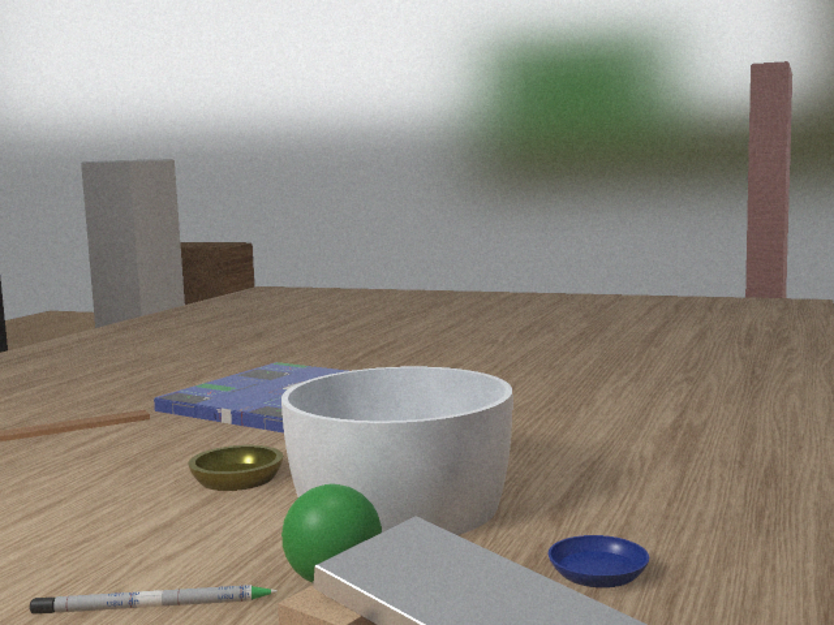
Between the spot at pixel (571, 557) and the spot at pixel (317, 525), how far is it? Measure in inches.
6

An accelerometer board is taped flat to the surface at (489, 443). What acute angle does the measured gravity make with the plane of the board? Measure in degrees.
4

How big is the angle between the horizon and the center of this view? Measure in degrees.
9

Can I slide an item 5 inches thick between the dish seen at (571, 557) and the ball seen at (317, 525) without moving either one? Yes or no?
No

